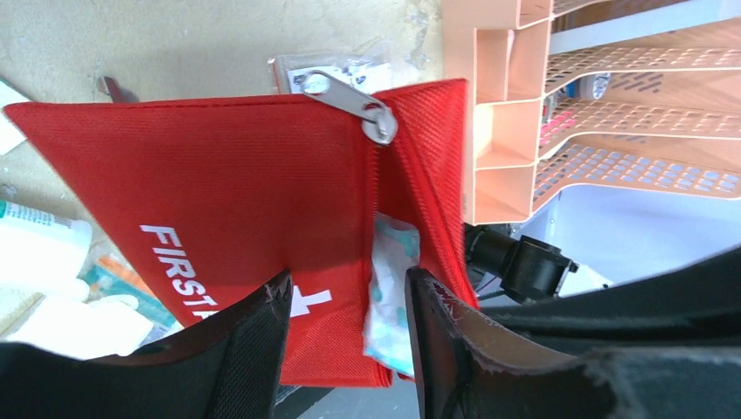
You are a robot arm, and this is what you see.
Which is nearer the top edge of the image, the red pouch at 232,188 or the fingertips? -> The red pouch at 232,188
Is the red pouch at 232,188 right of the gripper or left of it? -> Left
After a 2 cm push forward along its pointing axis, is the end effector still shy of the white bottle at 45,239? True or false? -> True
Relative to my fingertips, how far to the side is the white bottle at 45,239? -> 16.9 cm to the left
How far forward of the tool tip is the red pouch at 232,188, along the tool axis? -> 1.1 cm
